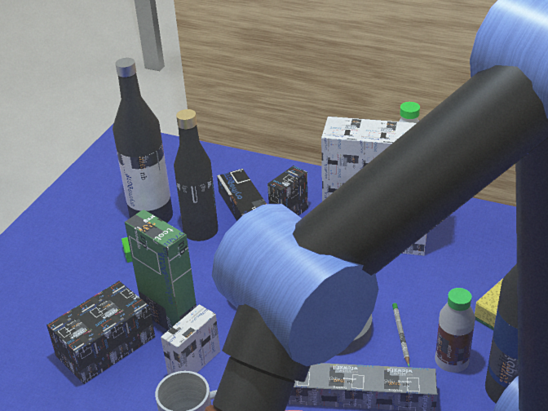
**Question:** For this image, determine the depth of the spot at (135, 240). Answer in mm.
**Answer:** 1197

**Question:** Quick one: the bottle at (194, 181) nearer the lens than the box at (192, 342)? (yes/no)
**Answer:** No.

**Question:** Given the spot at (383, 336) and the spot at (318, 207), return the one farther from the camera.
**Answer:** spot at (383, 336)

